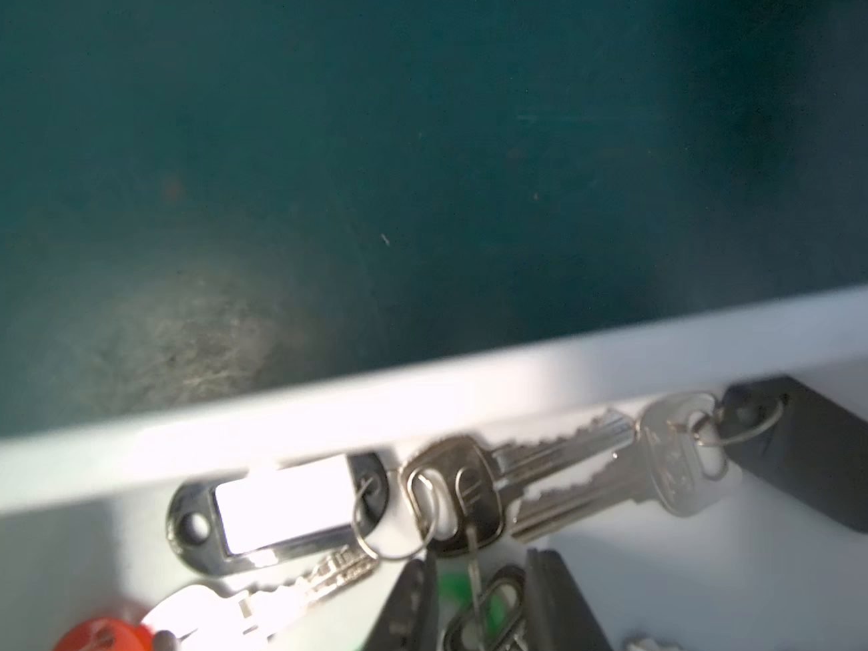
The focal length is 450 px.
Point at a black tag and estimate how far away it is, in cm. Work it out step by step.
Position in the image: (824, 453)
Opposite edges: (790, 495), (841, 407)
Size in the image = √((841 - 790)² + (495 - 407)²) = 102 px
True size ≈ 2.3 cm
Distance = focal length · true size / size in the image = 450 · 2.3 / 102 = 10.1 cm
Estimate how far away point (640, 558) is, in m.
0.106
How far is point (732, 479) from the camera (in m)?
0.107
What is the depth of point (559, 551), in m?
0.105
